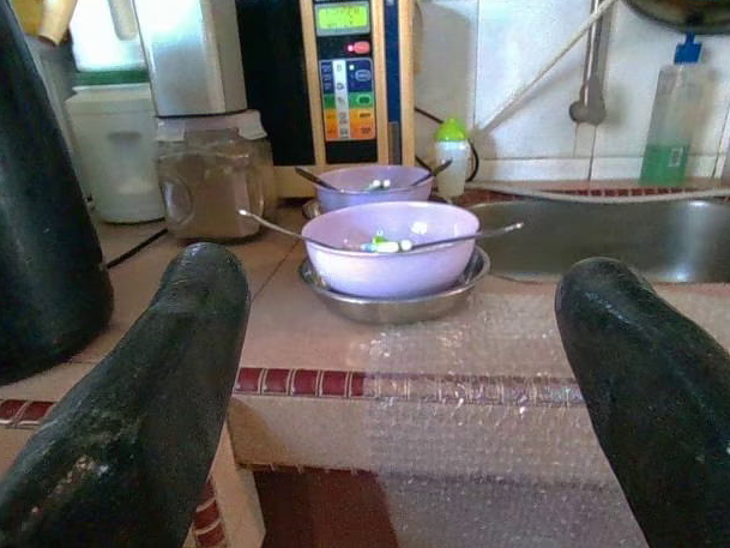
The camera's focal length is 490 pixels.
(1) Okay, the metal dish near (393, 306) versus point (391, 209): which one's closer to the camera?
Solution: That would be the metal dish near (393, 306).
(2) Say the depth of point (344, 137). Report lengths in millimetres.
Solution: About 634 millimetres.
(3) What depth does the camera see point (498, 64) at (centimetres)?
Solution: 72.8 centimetres or so.
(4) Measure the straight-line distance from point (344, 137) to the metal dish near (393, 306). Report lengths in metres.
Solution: 0.343 metres or so.
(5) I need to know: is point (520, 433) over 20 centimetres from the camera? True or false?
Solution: True
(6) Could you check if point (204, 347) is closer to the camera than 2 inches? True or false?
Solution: False
